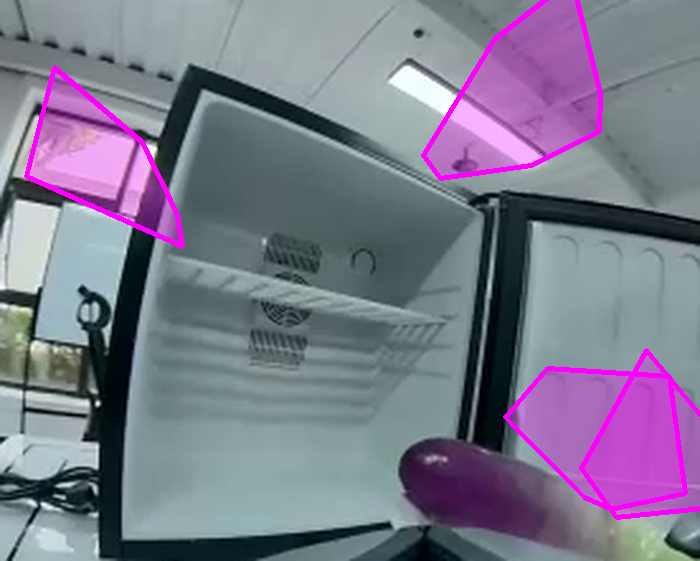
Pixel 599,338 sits 41.8 cm from the camera.
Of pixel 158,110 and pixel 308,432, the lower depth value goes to pixel 308,432.
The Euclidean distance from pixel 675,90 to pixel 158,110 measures 381.1 cm.
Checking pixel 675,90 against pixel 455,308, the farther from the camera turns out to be pixel 675,90.
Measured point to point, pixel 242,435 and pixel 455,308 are 36.8 cm apart.
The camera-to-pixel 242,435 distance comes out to 54.5 cm.
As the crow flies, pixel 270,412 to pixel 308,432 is 7.3 cm.
